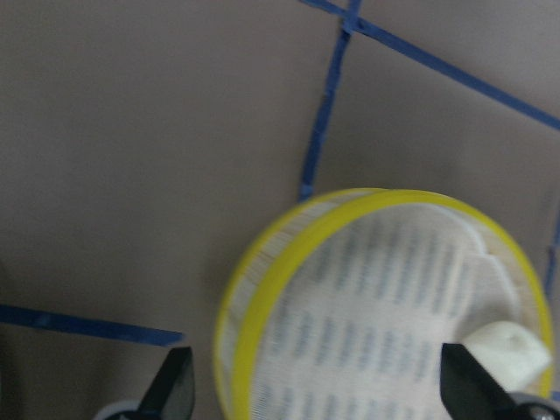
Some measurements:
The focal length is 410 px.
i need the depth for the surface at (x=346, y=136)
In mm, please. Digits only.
288
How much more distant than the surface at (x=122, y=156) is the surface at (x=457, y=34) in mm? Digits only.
71
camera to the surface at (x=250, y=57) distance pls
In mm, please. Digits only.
263
